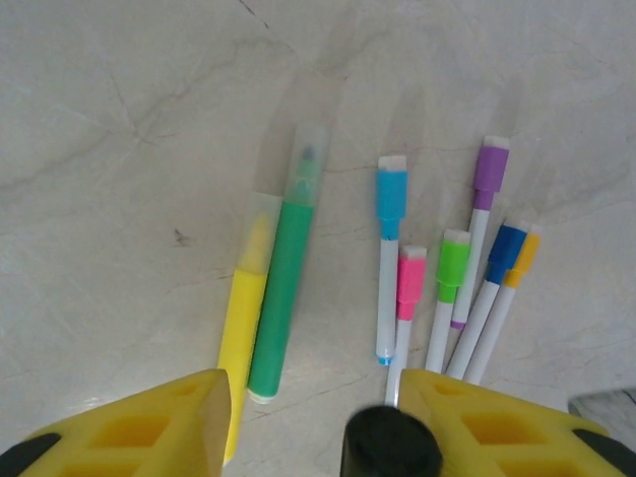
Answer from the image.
Depth-wise, which is further back, the pale marble table at (114,147) or the green highlighter at (284,288)?
green highlighter
Along the viewing direction, how far away is point (185,417)? I need it in metres. No need to be exact. Just the number.
0.07
Now determine: point (208,385) or point (40,128), which is farther from the camera?
point (40,128)
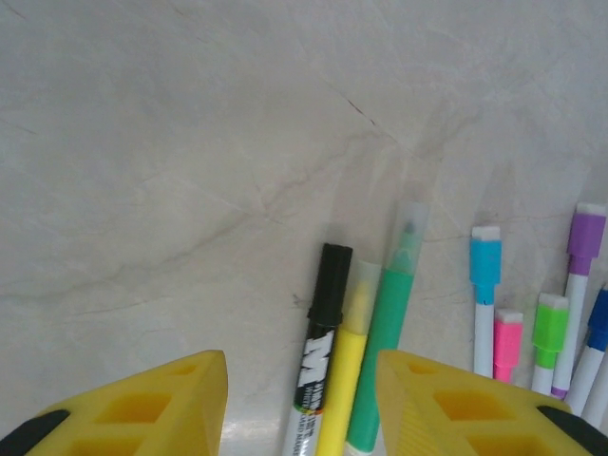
Along the viewing direction, how far away is point (47,124)? I need it in metres. No need to be exact. Just the number.
0.16
